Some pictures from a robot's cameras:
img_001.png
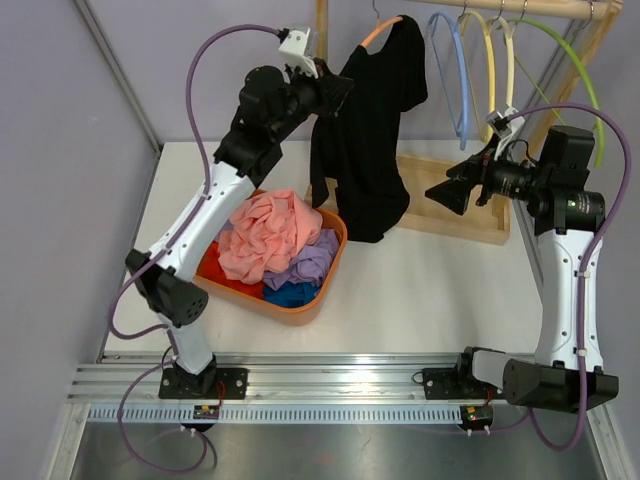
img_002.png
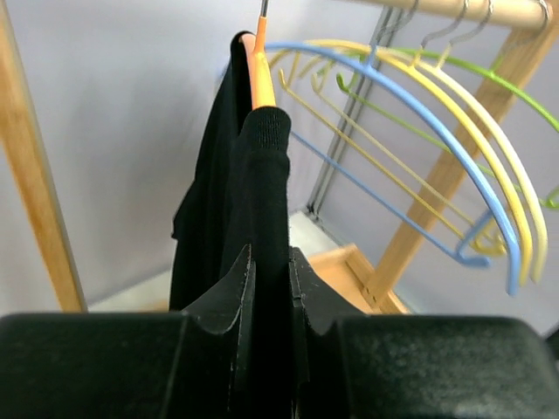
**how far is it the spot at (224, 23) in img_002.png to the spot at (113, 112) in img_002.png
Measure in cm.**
18.0 centimetres

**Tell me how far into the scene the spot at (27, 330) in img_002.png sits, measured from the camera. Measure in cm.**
3.3 centimetres

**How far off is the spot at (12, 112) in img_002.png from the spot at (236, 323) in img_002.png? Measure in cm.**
18.7 centimetres

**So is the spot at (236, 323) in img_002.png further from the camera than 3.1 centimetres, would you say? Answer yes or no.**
Yes

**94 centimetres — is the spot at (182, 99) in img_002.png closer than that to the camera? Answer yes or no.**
Yes

